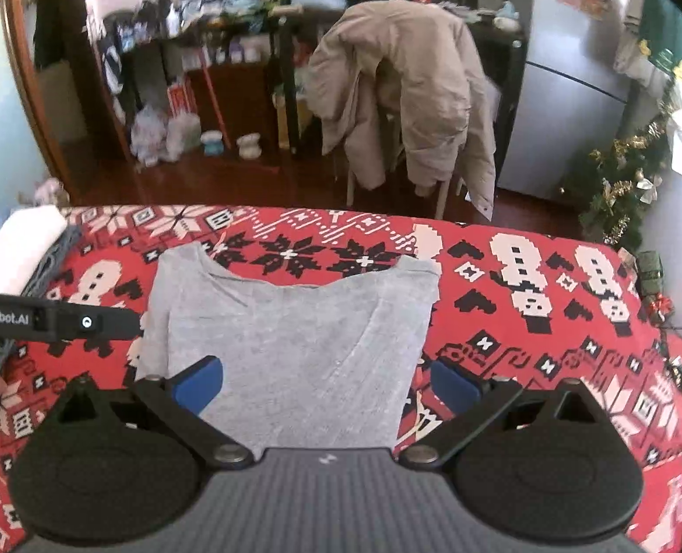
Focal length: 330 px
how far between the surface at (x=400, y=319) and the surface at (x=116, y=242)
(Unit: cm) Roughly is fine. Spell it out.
Thirty-eight centimetres.
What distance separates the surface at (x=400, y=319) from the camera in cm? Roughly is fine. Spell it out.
Twenty-six centimetres.
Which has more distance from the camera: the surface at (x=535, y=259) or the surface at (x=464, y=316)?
The surface at (x=535, y=259).
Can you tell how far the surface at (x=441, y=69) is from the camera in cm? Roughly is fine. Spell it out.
Sixty-three centimetres.
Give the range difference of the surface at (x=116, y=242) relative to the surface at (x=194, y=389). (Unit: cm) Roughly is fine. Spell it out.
Twenty-eight centimetres.
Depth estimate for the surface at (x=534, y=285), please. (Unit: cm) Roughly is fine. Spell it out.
Thirty-two centimetres.
